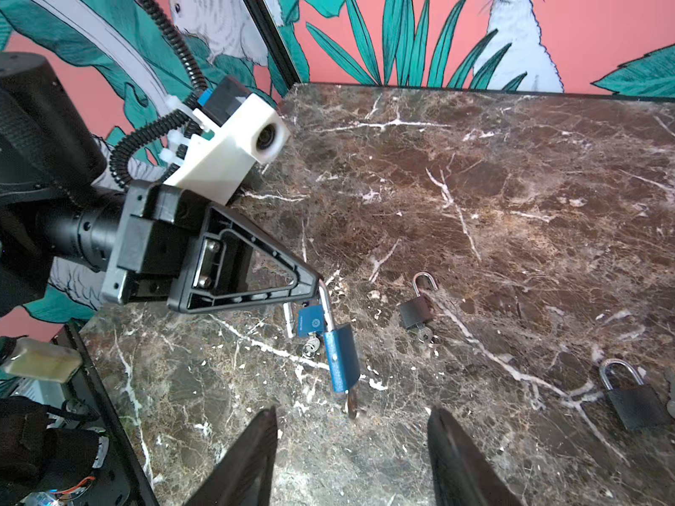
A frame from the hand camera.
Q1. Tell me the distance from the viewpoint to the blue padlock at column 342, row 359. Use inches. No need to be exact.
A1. About 7 inches.

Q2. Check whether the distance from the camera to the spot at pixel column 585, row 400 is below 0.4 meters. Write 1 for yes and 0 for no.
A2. 1

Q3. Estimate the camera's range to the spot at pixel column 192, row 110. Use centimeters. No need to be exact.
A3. Estimated at 21 centimeters.

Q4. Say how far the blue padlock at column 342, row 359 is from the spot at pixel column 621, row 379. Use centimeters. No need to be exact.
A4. Best guess: 25 centimeters.

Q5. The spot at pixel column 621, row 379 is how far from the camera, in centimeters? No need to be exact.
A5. Its depth is about 23 centimeters.

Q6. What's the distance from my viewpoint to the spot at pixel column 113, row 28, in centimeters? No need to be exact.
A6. Around 52 centimeters.

